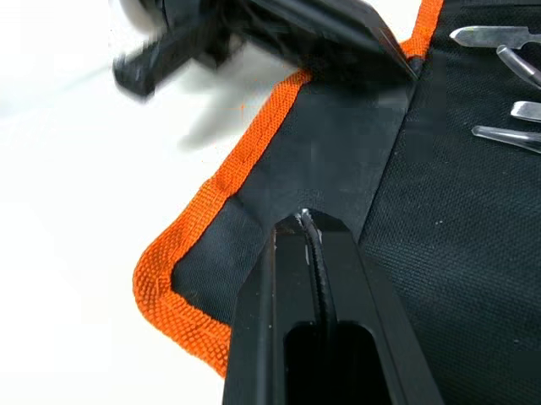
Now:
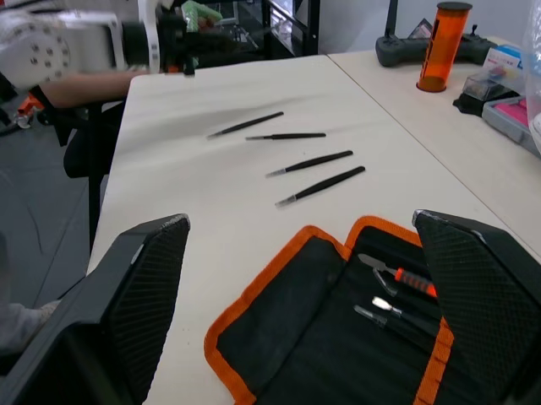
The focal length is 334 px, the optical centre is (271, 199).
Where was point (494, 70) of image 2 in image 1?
out of view
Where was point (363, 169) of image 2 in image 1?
out of view
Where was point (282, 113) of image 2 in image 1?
out of view
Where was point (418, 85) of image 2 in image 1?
out of view
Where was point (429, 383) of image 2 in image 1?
out of view
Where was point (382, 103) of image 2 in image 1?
out of view
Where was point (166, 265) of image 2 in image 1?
on the gripper
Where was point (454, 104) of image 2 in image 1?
out of view
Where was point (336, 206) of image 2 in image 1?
out of view
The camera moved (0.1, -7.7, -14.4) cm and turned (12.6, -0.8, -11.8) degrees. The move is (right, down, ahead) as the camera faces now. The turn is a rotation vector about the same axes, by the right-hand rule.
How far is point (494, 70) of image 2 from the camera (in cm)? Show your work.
In image 1: out of view, so can't triangulate
Estimated depth ≈ 47.9 cm
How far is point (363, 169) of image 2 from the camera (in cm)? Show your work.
In image 1: out of view, so can't triangulate
Estimated depth ≈ 39.7 cm
